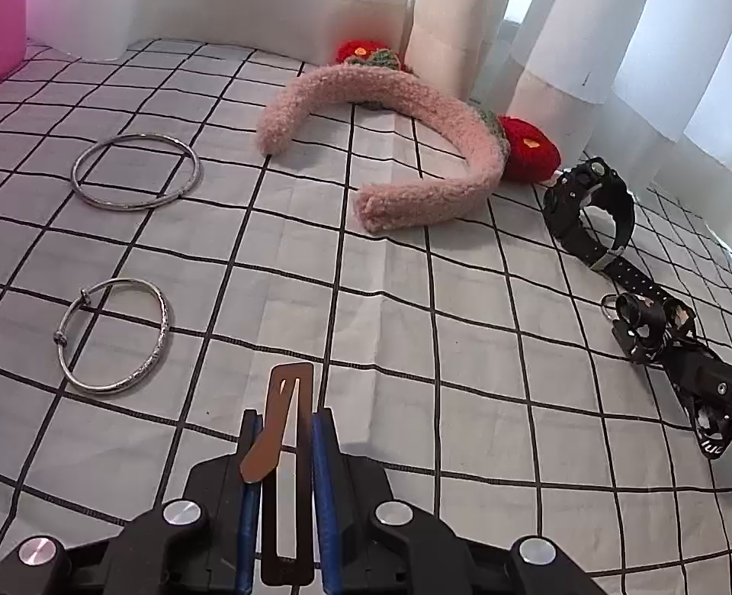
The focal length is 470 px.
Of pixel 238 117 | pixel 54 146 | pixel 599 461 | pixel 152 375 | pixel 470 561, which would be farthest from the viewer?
pixel 238 117

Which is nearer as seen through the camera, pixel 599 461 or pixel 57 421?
pixel 57 421

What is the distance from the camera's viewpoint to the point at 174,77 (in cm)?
30.3

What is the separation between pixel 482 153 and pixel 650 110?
0.679ft

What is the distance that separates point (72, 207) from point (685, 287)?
1.396ft

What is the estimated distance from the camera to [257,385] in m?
0.17

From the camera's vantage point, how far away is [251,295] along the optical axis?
19.1cm

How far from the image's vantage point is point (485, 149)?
289mm

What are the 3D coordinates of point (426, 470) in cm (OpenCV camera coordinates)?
(2.4, 6.3, 16.3)

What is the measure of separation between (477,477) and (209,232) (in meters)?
0.16

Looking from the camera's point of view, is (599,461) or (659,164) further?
(659,164)

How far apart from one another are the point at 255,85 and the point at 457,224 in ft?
0.61

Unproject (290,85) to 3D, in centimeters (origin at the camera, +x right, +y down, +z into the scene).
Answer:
(-4.4, -13.6, 27.6)

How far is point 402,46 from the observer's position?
0.37m

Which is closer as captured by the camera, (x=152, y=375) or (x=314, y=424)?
(x=314, y=424)

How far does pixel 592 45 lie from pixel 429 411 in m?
0.28

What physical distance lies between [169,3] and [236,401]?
1.235 ft

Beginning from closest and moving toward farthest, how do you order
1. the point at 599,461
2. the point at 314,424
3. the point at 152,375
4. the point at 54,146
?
1. the point at 314,424
2. the point at 152,375
3. the point at 599,461
4. the point at 54,146

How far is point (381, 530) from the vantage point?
0.234ft

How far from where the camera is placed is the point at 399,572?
6.6 centimetres

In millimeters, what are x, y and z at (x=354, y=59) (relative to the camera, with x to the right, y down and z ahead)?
(-3, -175, 313)

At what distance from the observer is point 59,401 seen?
136mm

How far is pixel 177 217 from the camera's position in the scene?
0.21 meters
